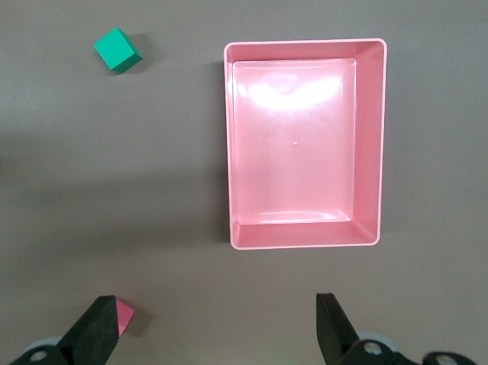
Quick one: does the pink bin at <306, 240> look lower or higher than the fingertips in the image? higher
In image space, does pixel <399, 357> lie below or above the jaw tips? below
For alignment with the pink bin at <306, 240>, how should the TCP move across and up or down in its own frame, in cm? 12.8 centimeters right and 9.6 centimeters down
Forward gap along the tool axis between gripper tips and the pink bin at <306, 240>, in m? ~0.396 meters
